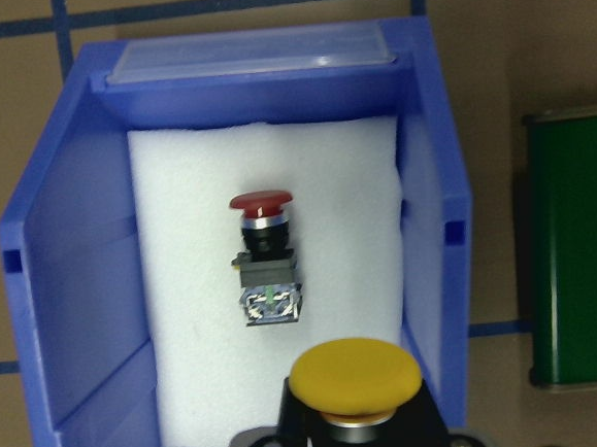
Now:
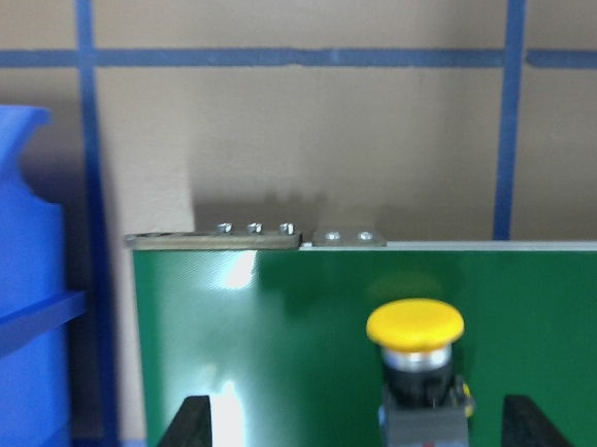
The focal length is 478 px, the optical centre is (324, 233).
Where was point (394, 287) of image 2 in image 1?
out of view
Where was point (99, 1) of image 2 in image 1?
out of view
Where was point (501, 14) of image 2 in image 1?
out of view
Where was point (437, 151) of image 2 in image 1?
out of view
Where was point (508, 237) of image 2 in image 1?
out of view
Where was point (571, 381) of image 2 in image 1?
out of view
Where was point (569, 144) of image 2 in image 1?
out of view
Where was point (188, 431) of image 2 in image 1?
on the gripper
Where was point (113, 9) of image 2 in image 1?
out of view
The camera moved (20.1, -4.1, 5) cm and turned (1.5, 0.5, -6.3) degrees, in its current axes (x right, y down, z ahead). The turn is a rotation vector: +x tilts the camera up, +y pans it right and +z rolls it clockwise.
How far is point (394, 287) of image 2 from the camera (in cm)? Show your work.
Same point in image 1: out of view, so can't triangulate
Depth by eye ≈ 21.7 cm
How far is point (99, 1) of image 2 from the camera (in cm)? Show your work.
Same point in image 1: out of view, so can't triangulate
Depth by eye ≈ 26.9 cm
